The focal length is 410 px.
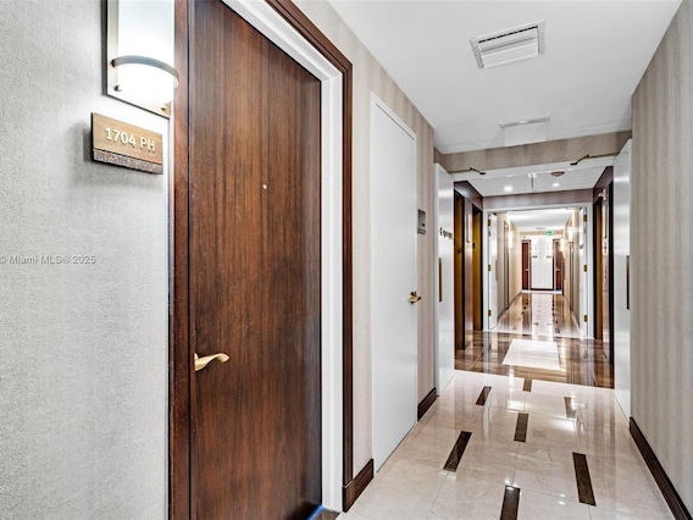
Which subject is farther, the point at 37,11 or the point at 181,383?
the point at 181,383

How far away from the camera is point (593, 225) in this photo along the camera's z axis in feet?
21.9

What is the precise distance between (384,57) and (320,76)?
0.70m

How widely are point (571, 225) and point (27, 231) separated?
35.3 ft

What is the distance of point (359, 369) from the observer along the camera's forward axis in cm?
225

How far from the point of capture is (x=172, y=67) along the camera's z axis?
1.02 m

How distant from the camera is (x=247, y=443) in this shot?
1565 millimetres

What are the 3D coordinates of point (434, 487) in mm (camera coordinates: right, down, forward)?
(488, 1267, 2308)

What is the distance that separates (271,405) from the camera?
66.8 inches

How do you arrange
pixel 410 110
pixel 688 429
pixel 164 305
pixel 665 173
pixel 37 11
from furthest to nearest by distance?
1. pixel 410 110
2. pixel 665 173
3. pixel 688 429
4. pixel 164 305
5. pixel 37 11

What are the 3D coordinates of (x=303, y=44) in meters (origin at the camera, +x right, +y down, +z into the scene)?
(-0.19, -0.94, 1.78)

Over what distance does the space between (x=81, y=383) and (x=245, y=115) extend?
1.08 m

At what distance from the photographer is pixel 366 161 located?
7.74 feet

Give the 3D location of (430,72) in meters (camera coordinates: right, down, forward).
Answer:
(0.54, -1.23, 2.72)

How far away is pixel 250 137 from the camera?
1.58 meters

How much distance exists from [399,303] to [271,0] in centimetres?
195

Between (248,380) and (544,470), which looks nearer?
(248,380)

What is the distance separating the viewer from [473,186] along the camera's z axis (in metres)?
6.30

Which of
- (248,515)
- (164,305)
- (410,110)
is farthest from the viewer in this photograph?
(410,110)

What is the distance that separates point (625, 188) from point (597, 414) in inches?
72.4

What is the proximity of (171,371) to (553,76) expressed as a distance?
2928mm

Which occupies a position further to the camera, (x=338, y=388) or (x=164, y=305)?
(x=338, y=388)

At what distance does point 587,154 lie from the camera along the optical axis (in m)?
4.02
